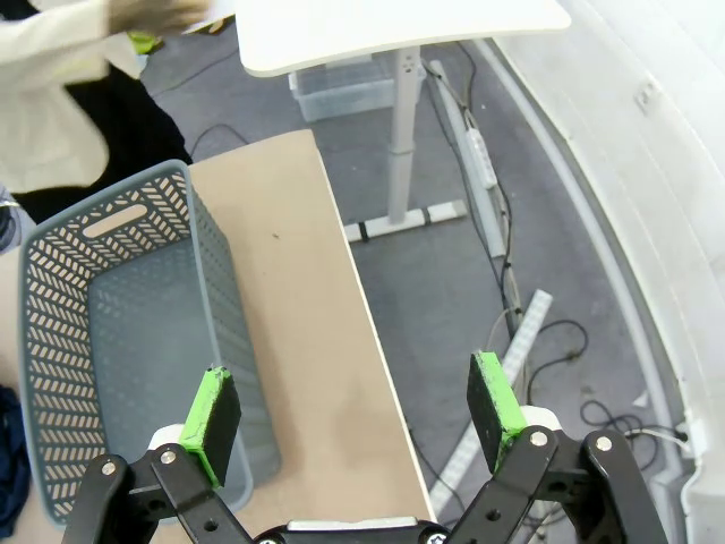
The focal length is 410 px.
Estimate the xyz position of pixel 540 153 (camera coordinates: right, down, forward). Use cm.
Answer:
(71.8, -51.8, 150.5)

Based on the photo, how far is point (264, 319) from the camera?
0.42 meters

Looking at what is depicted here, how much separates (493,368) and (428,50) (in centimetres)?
198.6

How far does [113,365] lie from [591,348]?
1.36m

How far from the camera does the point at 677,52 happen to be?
735mm

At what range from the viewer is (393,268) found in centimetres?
138.8

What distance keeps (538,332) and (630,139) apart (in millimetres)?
714

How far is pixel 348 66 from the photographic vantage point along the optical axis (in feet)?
5.50

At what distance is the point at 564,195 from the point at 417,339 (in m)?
0.81

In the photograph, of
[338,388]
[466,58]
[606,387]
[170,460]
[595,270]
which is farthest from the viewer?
[466,58]

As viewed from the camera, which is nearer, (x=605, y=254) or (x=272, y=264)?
(x=272, y=264)

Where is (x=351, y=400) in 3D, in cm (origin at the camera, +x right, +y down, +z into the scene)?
(-1.1, 11.4, 38.7)

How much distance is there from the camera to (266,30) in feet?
1.94

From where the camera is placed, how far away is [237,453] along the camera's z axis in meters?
0.37

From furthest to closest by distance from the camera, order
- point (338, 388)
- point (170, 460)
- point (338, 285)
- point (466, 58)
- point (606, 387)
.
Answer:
point (466, 58)
point (606, 387)
point (338, 285)
point (338, 388)
point (170, 460)

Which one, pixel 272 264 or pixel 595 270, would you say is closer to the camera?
pixel 272 264

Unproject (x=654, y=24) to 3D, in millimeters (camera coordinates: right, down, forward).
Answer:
(808, -715, 765)

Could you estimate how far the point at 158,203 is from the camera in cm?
37.8

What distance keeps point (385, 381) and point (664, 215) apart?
1152 mm

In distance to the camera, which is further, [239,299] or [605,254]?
[605,254]

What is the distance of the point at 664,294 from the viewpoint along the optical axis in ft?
3.63

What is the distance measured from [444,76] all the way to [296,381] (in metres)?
1.67

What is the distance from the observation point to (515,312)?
130.5 centimetres
